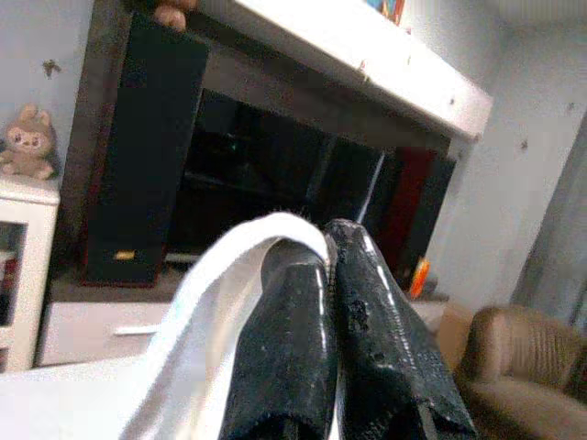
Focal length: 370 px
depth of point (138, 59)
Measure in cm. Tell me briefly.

Measured from the camera, point (138, 59) is 97.2 centimetres away.

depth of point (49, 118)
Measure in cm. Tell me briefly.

Measured from the camera, point (49, 118) is 112.6 centimetres away.

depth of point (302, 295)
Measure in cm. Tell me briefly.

Measured from the camera, point (302, 295) is 6.3 centimetres away.

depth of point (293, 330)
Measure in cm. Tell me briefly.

Measured from the camera, point (293, 330) is 5.9 centimetres away.

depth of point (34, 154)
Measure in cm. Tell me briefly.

Measured from the camera, point (34, 154) is 109.4 centimetres away.

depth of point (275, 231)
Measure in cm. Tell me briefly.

Measured from the camera, point (275, 231) is 8.1 centimetres away.

